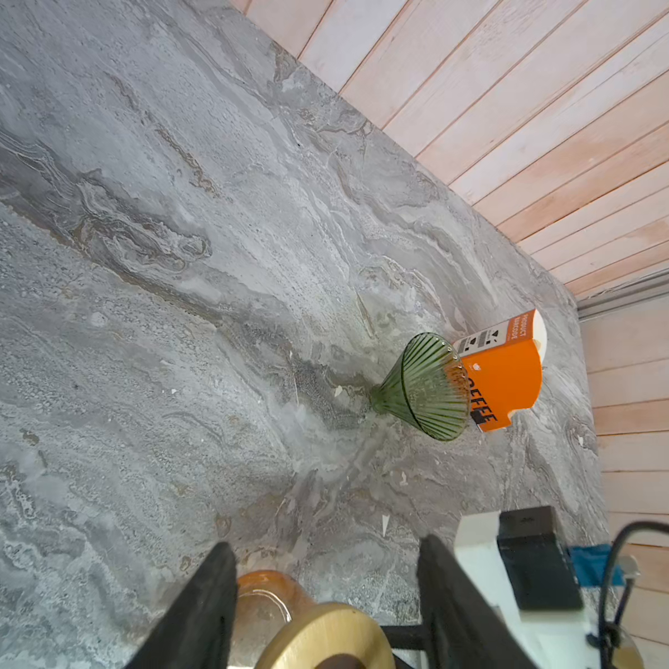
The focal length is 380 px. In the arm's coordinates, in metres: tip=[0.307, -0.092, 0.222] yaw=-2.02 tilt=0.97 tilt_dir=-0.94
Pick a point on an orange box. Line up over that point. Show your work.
Orange box: pixel (502, 354)
Where the gripper would land: (145, 518)
Offset right in the picture: about 0.339 m
Offset up in the picture: about 0.153 m
Picture right, in the arm's axes = (cos(yaw), sin(yaw)) = (cos(-2.02), sin(-2.02)) = (-0.434, -0.901)
Picture up, in the arm's axes = (-sin(yaw), cos(yaw)) = (0.901, -0.434)
Move = offset right * picture right + offset up * picture up = 0.339 * (-0.434, -0.901) + 0.153 * (0.901, -0.434) = (-0.009, -0.372) m
Target = tip + move = (0.307, -0.092) + (-0.009, -0.372) = (0.298, -0.464) m
Length of the move = sqrt((-0.009)^2 + (-0.372)^2) = 0.372 m
Lined up to begin with (within 0.02 m)? 0.372 >= 0.02, so no
